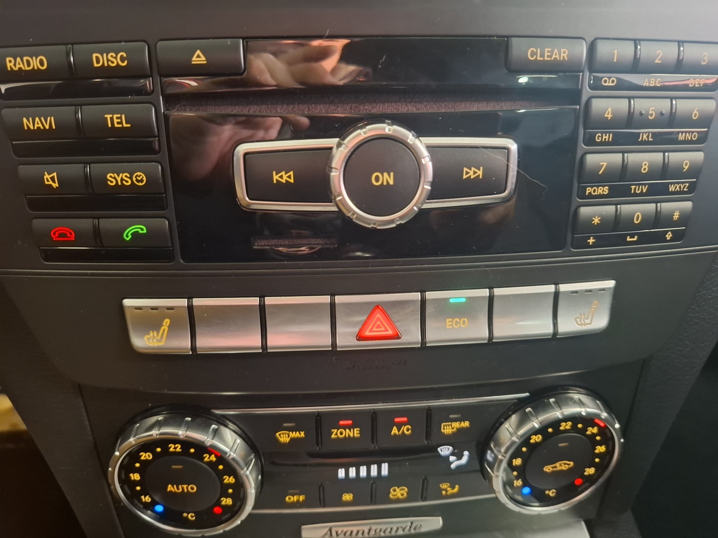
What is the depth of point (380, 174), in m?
0.14
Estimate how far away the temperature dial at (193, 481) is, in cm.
18.7
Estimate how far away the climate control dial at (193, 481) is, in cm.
18.7
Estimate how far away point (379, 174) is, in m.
0.14
